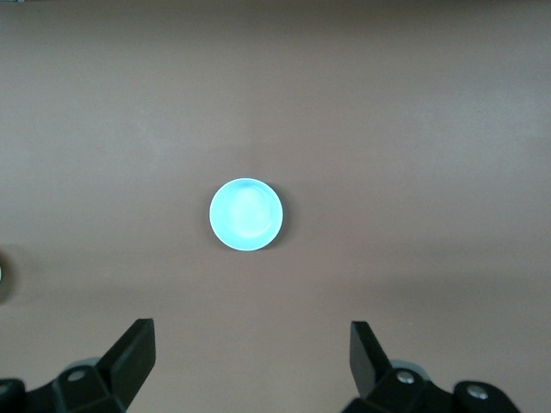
**Question:** Is the blue bowl at (247, 214)'s width under 67 mm? Write 1 for yes and 0 for no.
**Answer:** 0

